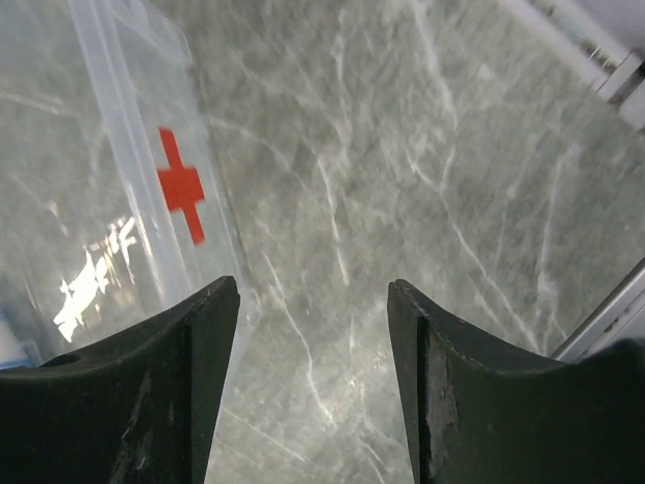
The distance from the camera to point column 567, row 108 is 24.9 cm.
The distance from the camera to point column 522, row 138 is 25.2 cm.
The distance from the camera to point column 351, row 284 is 26.8 cm.
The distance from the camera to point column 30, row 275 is 27.2 cm.
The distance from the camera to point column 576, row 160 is 25.3 cm.
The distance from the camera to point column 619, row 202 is 25.7 cm.
